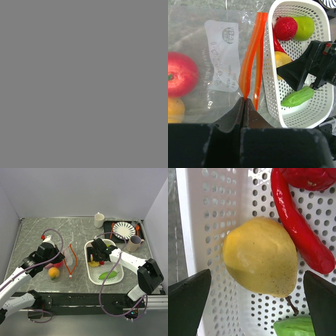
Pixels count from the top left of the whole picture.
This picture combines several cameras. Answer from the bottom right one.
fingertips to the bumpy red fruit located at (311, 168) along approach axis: 0.04 m.
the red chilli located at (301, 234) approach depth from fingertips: 0.04 m.
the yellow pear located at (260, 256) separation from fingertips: 0.02 m.
